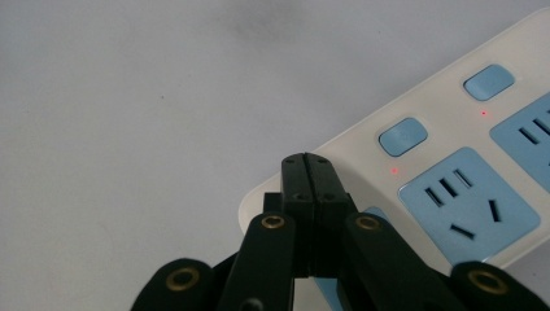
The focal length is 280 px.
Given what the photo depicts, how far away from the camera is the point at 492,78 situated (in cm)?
11.3

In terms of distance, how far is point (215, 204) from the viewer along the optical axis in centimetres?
14.5

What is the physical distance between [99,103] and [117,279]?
11.2 cm

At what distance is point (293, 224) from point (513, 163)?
0.290 feet

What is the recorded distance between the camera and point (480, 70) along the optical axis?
0.378 ft

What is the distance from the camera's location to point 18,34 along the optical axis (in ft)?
0.739

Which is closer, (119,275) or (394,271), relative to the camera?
(394,271)

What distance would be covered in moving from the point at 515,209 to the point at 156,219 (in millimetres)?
155

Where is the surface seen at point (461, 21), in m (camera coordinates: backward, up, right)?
(-0.155, 0.074, 0.103)

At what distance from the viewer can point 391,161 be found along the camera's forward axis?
108mm

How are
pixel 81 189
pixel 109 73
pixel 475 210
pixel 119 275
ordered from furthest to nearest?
pixel 109 73
pixel 81 189
pixel 119 275
pixel 475 210

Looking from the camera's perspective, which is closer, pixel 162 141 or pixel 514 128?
pixel 514 128

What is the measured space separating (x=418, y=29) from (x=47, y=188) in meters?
0.237

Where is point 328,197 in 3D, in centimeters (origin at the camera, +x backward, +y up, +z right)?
(-7.6, -1.1, 1.5)

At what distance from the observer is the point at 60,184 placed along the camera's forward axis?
16.8 centimetres

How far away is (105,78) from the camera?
7.50 inches

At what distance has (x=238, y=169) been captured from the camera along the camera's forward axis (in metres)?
0.149
